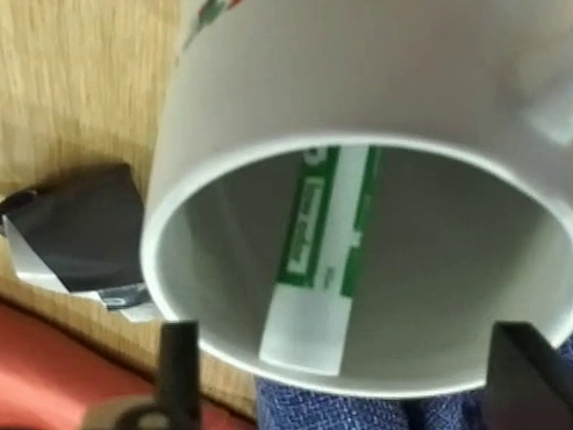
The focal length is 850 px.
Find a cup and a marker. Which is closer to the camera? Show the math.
Cup: at (364, 52), depth: about 14.5 cm
Marker: at (326, 260), depth: about 18.9 cm
Compare the depths: 14.5 < 18.9
Answer: cup
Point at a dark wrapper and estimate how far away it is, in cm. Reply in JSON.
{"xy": [74, 234], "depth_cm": 29.4}
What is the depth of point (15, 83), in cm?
28.0
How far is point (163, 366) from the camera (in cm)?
14.4
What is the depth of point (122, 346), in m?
0.414
